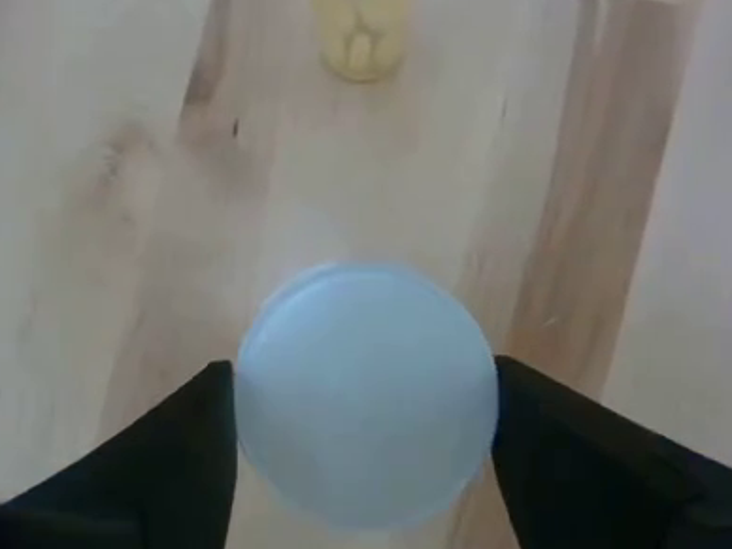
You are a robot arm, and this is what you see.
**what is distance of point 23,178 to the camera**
174 millimeters

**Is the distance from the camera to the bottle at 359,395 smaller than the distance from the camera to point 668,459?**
Nope

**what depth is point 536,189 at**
173 millimeters

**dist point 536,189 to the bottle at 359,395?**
94 millimeters

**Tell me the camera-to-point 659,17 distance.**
174 millimeters

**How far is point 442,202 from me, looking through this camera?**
173 millimeters

